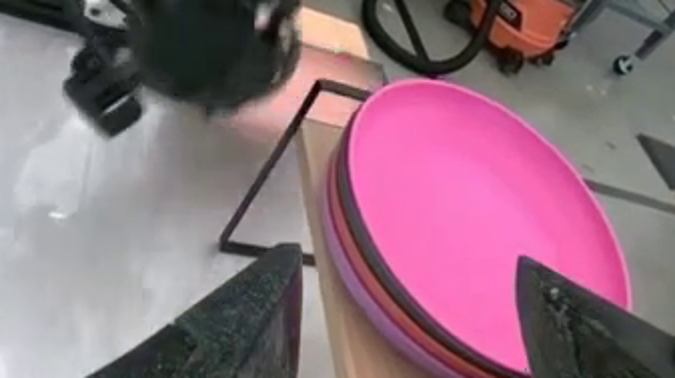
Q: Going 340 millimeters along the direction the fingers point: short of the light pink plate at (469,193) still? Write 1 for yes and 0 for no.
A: 0
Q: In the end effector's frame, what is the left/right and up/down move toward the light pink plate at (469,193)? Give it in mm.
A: 67 millimeters right, 100 millimeters down.
